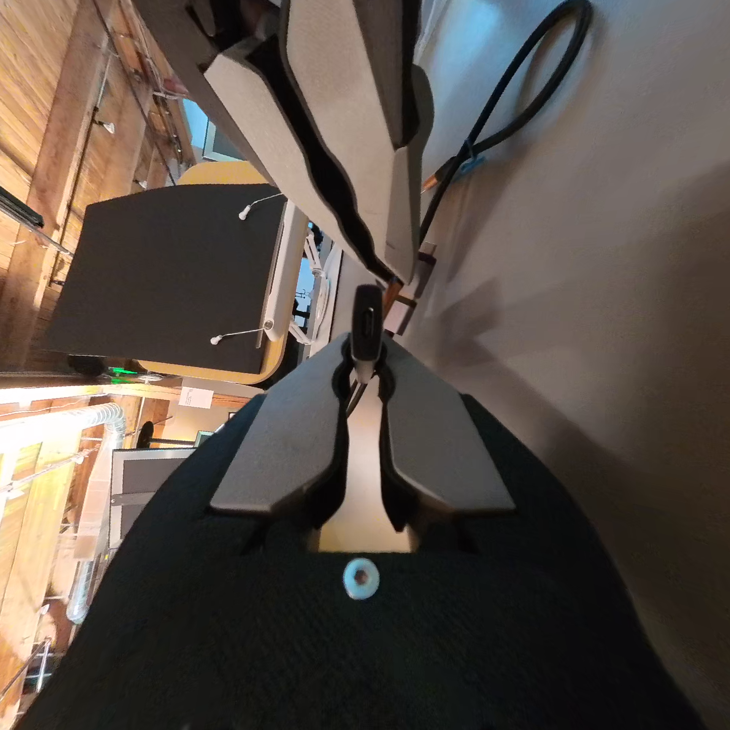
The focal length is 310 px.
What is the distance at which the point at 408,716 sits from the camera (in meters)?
0.038

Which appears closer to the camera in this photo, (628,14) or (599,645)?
(599,645)

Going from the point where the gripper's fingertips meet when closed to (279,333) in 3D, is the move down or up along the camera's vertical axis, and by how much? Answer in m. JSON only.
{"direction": "up", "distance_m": 0.027}

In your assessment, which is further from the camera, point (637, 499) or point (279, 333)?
point (279, 333)

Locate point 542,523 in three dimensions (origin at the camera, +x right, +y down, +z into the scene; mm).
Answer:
(36, 32, 61)

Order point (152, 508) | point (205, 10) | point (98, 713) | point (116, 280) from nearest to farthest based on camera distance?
point (98, 713) → point (152, 508) → point (205, 10) → point (116, 280)

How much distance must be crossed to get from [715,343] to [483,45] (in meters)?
0.222

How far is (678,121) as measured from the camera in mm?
81

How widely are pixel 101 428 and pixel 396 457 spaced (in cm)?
619.6

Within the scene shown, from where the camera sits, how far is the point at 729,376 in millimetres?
64

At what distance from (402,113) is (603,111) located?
0.073 m

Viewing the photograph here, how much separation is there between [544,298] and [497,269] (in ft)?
0.109

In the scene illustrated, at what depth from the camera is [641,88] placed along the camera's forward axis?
0.302ft

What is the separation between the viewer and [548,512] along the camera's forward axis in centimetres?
6.3

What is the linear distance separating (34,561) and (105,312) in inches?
230.33

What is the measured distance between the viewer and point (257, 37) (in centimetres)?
9.8

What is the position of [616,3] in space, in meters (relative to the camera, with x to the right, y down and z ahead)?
(0.086, -0.124, 0.105)

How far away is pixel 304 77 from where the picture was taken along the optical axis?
0.088 m

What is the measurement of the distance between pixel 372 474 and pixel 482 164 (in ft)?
0.688

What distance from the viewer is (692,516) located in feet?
0.216

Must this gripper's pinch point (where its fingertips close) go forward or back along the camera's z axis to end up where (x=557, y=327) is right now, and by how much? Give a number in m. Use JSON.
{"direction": "back", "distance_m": 0.047}

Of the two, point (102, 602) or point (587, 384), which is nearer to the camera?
point (102, 602)

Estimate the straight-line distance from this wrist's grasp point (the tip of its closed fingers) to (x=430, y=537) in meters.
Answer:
0.106

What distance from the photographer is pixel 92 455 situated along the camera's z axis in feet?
15.011

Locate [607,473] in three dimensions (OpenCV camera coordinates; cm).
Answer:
(6.5, 2.9, 8.3)

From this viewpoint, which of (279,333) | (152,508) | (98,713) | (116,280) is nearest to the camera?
(98,713)

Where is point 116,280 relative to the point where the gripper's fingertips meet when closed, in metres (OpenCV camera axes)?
(-0.409, -0.125, 0.352)
